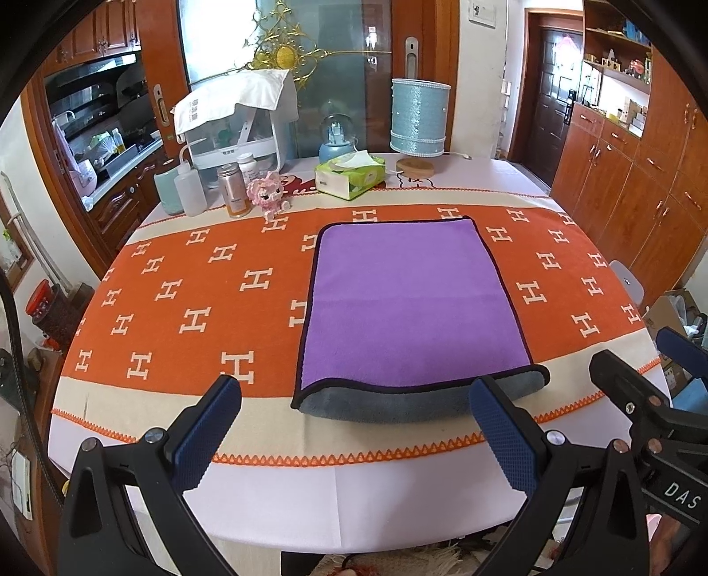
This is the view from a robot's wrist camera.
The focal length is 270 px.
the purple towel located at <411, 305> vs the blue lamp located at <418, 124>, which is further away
The blue lamp
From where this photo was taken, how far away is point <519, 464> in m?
~0.062 meters
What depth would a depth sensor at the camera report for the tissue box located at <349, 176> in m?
~0.509 meters
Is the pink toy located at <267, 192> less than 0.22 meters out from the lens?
No
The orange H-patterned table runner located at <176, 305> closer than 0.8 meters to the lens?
Yes
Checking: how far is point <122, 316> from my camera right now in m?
~0.361 meters
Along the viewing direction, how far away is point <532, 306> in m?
~0.351 meters
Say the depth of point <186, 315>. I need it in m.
~0.361 meters
